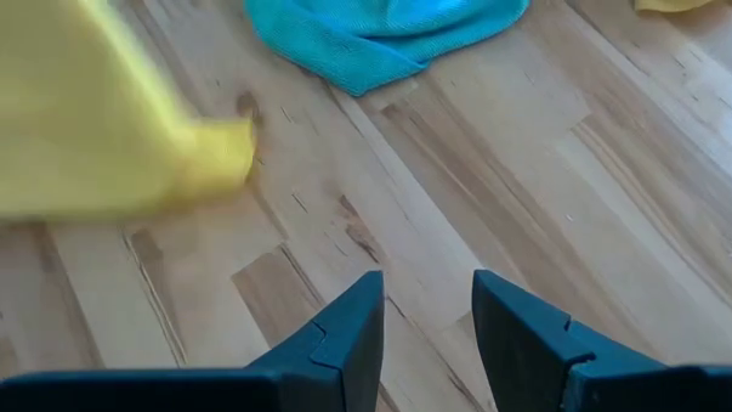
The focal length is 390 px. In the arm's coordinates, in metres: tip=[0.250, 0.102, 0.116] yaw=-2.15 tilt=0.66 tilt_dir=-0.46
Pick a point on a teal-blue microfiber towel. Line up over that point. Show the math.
Teal-blue microfiber towel: at (366, 43)
Going straight down, the gripper lands at: (434, 313)
Gap right in the picture ≈ -0.042 m
Gap up in the picture ≈ 0.183 m
Picture right, in the arm's axes = (cos(yaw), sin(yaw)) = (cos(-2.15), sin(-2.15)) = (-0.547, -0.837)
Picture up, in the arm's axes = (-sin(yaw), cos(yaw)) = (0.837, -0.547)
Move = gap right × picture right + gap up × picture up = -0.042 × (-0.547, -0.837) + 0.183 × (0.837, -0.547) = (0.176, -0.065) m
New position = tip + move = (0.250, 0.102) + (0.176, -0.065) = (0.426, 0.037) m
Length of the move = √(0.176² + (-0.065)²) = 0.188 m
Already lined up (within 0.02 m)? 0.188 ≥ 0.02, so no
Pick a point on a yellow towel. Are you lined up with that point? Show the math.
Yellow towel: at (106, 151)
Going straight down, the gripper lands at: (434, 313)
Gap right in the picture ≈ -0.194 m
Gap up in the picture ≈ 0.094 m
Picture right, in the arm's axes = (cos(yaw), sin(yaw)) = (cos(-2.15), sin(-2.15)) = (-0.547, -0.837)
Picture up, in the arm's axes = (-sin(yaw), cos(yaw)) = (0.837, -0.547)
Move = gap right × picture right + gap up × picture up = -0.194 × (-0.547, -0.837) + 0.094 × (0.837, -0.547) = (0.185, 0.111) m
New position = tip + move = (0.250, 0.102) + (0.185, 0.111) = (0.435, 0.213) m
Length of the move = √(0.185² + 0.111²) = 0.216 m
Lined up (within 0.02 m)? 0.216 ≥ 0.02, so no
